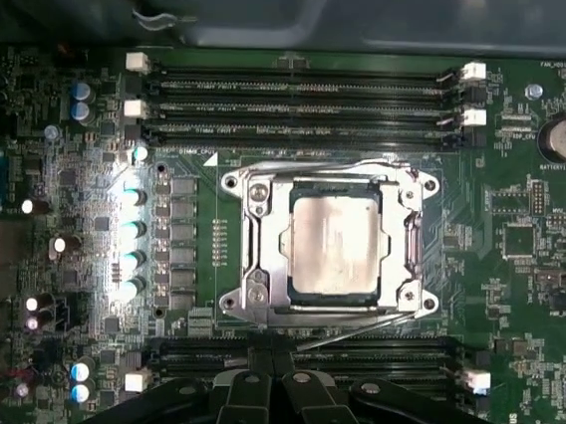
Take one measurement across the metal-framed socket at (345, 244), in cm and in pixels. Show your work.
Actual span ~ 8.3 cm
Opposite edges: (243, 243), (421, 245)
Apparent span = sqrt((421 - 243)**2 + (245 - 243)**2) = 178 px
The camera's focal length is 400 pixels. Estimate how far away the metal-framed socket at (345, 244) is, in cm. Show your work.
Depth = focal length * actual span / apparent span = 400 * 8.3 / 178 = 18.7 cm
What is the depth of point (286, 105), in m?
0.186
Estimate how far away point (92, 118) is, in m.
0.181
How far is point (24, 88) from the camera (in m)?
0.183
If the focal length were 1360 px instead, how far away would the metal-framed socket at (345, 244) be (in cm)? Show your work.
Depth = focal length * actual span / apparent span = 1360 * 8.3 / 178 = 63.4 cm
